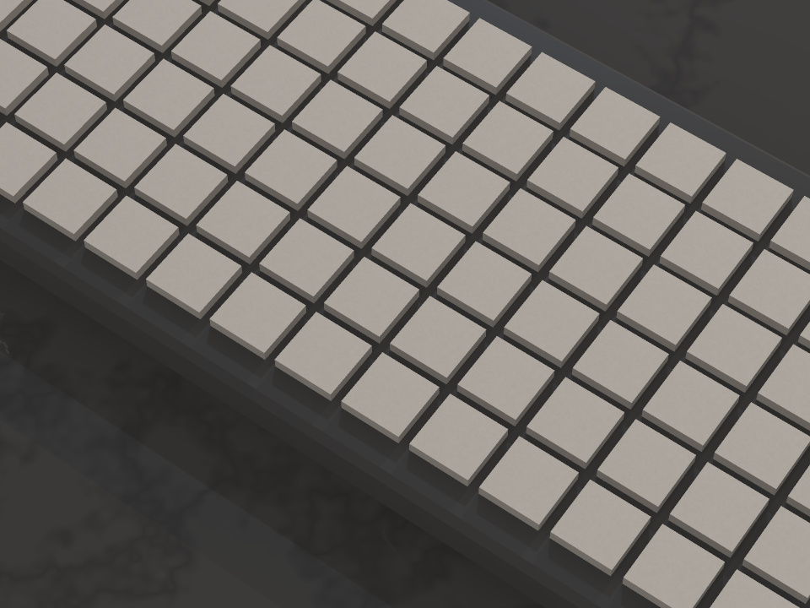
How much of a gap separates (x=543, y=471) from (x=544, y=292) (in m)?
0.048

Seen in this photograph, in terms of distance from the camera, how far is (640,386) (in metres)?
0.520

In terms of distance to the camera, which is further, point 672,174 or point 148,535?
point 672,174

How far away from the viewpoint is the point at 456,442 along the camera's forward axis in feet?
1.680

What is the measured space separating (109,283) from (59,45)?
72 mm

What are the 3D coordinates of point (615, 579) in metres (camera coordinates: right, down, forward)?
(0.046, 0.060, 0.497)

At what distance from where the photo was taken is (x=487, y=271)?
537mm

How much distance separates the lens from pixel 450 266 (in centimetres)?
54.1

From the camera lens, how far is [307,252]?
21.24 inches

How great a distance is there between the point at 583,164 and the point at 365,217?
0.055 m

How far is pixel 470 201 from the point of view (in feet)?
1.797

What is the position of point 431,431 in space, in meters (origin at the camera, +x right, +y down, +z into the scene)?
(0.006, 0.029, 0.513)

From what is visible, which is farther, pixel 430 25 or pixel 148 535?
pixel 430 25

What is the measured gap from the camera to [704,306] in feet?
1.744

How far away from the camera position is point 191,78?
0.568 meters

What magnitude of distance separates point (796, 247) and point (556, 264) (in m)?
0.058

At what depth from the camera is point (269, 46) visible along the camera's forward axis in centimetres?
57.3

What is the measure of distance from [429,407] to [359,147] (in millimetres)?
76

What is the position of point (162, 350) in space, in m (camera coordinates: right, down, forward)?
(-0.057, 0.011, 0.535)

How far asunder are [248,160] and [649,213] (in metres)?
0.099
